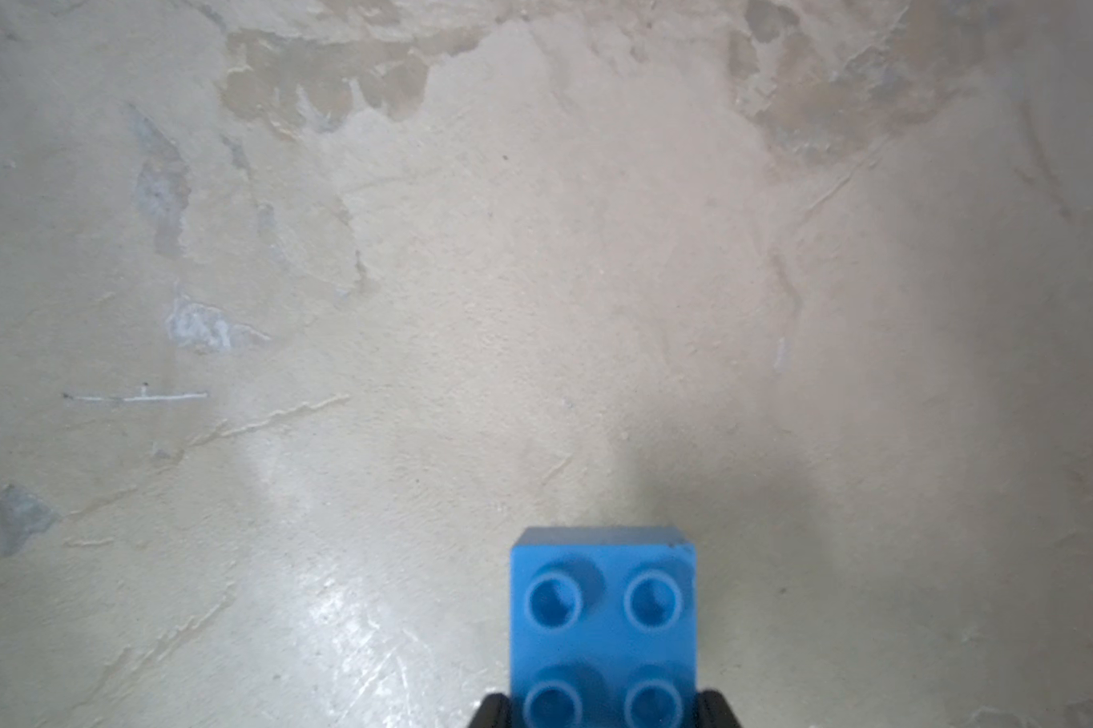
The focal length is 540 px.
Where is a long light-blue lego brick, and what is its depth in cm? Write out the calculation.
Position in the image: (601, 644)
Endpoints: (514, 718), (690, 718)
Apparent size = 690 − 514 = 176 px
Physical size ≈ 2.8 cm
Distance = focal length × physical size ÷ apparent size = 540 × 2.8 ÷ 176 = 8.6 cm
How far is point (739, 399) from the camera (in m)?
0.151
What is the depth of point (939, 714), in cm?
14.9
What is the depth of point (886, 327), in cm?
15.2
